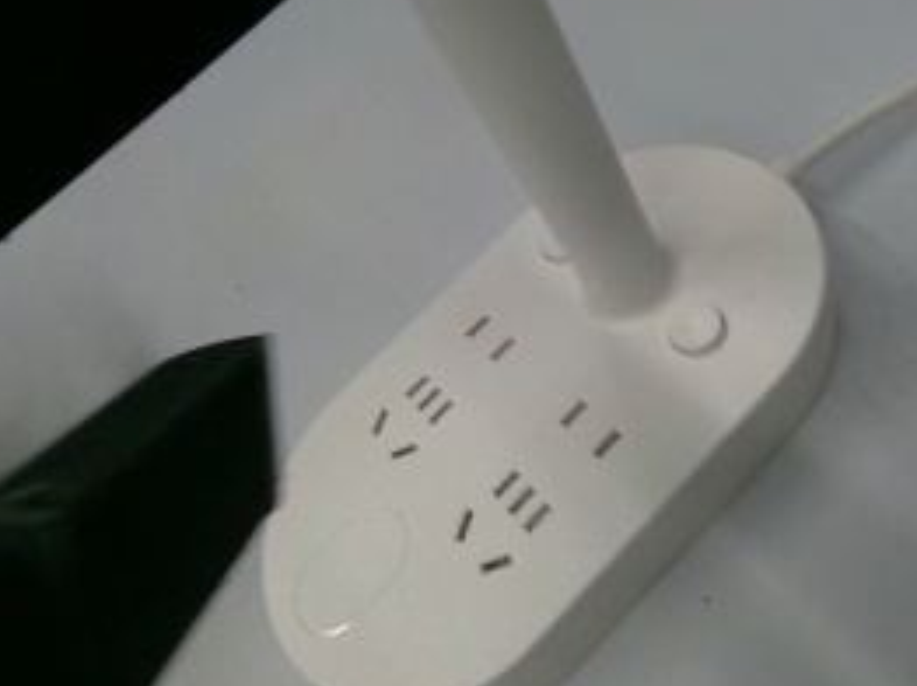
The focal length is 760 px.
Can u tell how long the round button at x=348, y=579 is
0.035m

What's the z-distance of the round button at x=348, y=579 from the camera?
0.193m

